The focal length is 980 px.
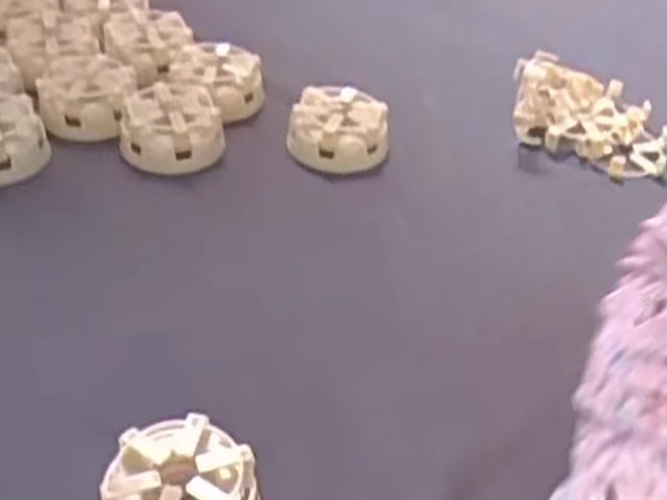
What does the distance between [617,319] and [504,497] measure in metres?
0.097

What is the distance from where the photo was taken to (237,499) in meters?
0.406

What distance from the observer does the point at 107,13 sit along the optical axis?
0.760 metres

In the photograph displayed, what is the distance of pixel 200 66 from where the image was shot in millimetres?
691

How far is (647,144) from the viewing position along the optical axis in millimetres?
677

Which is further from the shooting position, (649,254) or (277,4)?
(277,4)

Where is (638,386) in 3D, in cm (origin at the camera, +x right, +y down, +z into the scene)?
(11.8, 5.3, 37.2)

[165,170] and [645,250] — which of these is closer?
[645,250]

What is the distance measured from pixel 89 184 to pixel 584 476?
1.313ft

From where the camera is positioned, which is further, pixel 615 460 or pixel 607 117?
pixel 607 117

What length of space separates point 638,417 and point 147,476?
0.200 meters

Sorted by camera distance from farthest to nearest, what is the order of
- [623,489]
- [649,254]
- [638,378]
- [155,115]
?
[155,115]
[649,254]
[638,378]
[623,489]

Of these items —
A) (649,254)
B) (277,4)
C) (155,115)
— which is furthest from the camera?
(277,4)

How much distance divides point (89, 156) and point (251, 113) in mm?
117

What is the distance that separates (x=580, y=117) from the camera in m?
0.684

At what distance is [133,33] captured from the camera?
74.6 centimetres

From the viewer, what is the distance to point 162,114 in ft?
2.096

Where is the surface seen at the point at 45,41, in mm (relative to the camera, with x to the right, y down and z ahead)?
(-212, -153, 731)

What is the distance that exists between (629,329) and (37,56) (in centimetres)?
49.2

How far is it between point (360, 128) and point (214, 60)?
0.413ft

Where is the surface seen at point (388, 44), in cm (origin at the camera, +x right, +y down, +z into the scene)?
(5.1, -19.0, 91.0)

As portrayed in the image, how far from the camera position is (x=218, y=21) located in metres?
0.896

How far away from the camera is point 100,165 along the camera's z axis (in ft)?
2.126
